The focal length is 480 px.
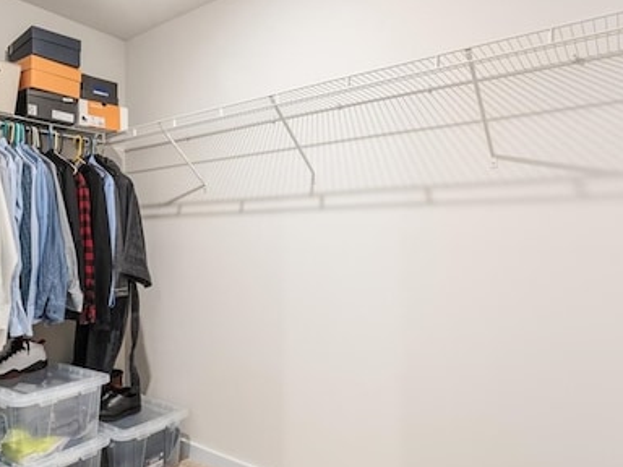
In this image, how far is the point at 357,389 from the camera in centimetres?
202

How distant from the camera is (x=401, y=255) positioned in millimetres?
1915

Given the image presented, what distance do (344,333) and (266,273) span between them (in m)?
0.49

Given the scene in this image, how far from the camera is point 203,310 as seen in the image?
2522 mm

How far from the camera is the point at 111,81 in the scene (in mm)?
2767

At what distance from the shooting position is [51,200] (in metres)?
2.10

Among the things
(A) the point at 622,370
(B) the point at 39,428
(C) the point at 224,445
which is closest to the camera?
(A) the point at 622,370

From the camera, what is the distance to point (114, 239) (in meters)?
2.29

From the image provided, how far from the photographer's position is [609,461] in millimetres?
1545

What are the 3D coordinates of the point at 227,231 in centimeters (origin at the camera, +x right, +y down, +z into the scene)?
(-44, -1, 242)

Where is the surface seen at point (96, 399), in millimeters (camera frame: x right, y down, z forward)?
(-1013, 781, 2161)

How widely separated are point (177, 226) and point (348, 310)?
1135 mm

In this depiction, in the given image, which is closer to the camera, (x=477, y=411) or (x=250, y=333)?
(x=477, y=411)

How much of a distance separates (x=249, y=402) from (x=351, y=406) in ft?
1.91

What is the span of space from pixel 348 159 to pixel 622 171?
95cm

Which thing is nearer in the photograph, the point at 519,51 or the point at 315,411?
the point at 519,51

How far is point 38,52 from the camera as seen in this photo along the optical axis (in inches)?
87.7

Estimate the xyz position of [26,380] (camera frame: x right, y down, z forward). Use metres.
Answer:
(-1.35, 0.69, 2.15)

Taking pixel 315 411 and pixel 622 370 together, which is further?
pixel 315 411

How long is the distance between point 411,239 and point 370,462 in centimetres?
94

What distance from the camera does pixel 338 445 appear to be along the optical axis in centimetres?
208

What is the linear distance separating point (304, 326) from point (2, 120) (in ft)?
5.87

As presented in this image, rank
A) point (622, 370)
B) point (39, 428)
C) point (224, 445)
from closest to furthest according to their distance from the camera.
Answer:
point (622, 370)
point (39, 428)
point (224, 445)
